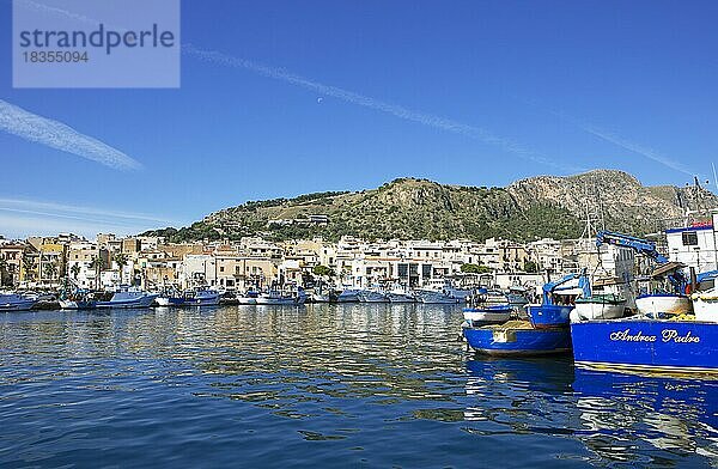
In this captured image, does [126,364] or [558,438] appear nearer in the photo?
[558,438]

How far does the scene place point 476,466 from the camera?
10.1m

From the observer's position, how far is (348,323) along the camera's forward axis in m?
48.2

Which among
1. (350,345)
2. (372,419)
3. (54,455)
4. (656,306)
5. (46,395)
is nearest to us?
(54,455)

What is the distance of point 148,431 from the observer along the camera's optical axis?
489 inches

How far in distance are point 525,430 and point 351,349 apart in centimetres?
1632

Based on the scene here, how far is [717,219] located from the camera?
2588cm

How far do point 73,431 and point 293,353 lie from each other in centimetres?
1462

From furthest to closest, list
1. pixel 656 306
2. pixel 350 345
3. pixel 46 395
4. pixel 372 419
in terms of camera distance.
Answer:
pixel 350 345, pixel 656 306, pixel 46 395, pixel 372 419

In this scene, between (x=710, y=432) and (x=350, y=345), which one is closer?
(x=710, y=432)

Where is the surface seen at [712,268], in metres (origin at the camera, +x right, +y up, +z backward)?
(17.35, -1.67, -30.56)

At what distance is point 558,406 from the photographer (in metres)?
15.1

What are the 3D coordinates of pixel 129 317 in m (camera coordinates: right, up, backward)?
(-20.75, -7.53, -56.41)

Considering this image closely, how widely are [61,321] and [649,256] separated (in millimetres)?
44664

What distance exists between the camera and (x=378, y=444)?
11.4 metres

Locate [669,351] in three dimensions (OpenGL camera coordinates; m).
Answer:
(8.95, -3.36, -17.95)

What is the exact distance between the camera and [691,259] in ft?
98.8

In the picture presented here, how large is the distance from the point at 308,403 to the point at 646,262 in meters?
25.0

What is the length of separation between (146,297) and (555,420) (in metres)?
73.0

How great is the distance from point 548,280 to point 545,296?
6078 millimetres

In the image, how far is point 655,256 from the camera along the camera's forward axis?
2969 centimetres

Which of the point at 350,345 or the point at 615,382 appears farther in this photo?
the point at 350,345

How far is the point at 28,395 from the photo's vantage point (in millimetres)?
16484
